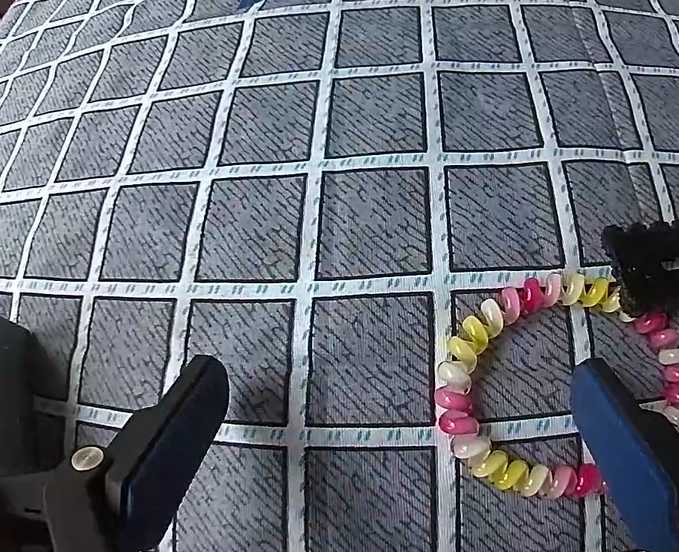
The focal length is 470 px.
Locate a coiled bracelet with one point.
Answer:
(553, 383)

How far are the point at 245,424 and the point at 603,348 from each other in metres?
0.101

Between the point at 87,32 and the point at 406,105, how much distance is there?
190 millimetres

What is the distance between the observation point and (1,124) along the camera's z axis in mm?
196

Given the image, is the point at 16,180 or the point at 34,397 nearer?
the point at 34,397

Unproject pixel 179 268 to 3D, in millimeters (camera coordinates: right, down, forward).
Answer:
(-52, -2, 146)

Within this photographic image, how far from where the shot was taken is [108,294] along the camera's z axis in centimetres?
14.7

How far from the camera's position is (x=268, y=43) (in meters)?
0.180

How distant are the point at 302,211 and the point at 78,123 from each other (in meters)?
0.122

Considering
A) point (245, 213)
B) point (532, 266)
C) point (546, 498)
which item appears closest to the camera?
point (546, 498)

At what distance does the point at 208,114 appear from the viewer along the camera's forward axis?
0.550 ft

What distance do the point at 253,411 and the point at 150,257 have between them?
2.45 inches

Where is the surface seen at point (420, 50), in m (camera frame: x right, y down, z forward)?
(0.030, -0.086, 0.165)

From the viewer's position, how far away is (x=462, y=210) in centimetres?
13.8

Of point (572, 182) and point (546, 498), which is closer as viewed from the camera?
point (546, 498)

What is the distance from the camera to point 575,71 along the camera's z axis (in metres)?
0.150

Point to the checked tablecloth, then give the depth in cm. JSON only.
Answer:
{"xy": [377, 136], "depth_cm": 15.2}

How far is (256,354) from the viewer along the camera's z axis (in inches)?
5.18

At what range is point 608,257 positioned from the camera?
123 millimetres
